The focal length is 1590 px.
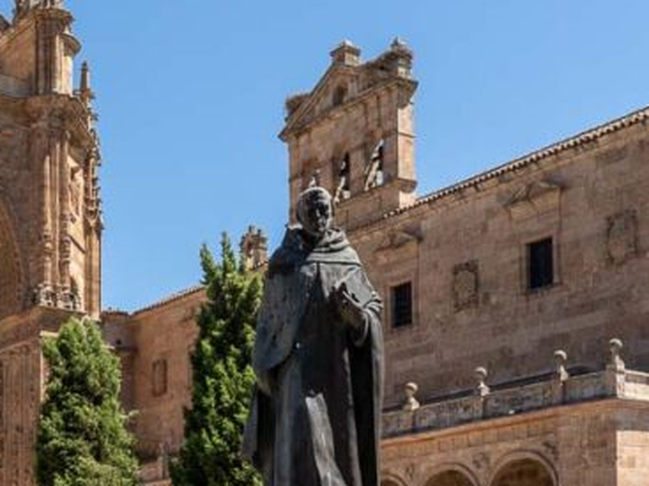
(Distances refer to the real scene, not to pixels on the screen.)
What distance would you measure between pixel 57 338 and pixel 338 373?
16394mm

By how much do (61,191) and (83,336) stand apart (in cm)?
1761

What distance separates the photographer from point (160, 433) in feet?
169

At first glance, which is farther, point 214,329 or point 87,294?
point 87,294

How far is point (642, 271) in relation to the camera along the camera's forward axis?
34596 mm

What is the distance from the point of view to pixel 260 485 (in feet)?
77.5

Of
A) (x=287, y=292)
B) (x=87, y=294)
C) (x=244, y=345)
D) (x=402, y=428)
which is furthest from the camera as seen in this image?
(x=87, y=294)

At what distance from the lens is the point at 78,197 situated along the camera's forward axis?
45641mm

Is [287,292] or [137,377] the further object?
[137,377]

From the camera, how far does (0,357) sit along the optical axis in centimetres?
4344

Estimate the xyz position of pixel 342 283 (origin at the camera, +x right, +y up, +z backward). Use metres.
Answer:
(0.12, -0.28, -11.19)

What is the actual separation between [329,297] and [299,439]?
3.30 feet

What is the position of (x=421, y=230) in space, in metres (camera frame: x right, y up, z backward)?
(2.40, 0.31, -40.10)

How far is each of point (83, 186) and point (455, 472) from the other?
15.9 meters

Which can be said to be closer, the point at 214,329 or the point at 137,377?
the point at 214,329

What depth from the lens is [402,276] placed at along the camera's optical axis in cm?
4076

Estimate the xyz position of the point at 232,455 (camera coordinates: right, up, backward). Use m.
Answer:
(-1.37, -3.16, -23.70)

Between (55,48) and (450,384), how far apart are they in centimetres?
1479

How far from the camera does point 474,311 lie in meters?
38.3

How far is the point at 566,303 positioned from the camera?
36.0m

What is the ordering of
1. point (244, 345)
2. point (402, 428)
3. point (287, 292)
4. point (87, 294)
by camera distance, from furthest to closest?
point (87, 294), point (402, 428), point (244, 345), point (287, 292)

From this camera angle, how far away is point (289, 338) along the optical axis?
11.2 m

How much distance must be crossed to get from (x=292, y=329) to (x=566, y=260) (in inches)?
1007
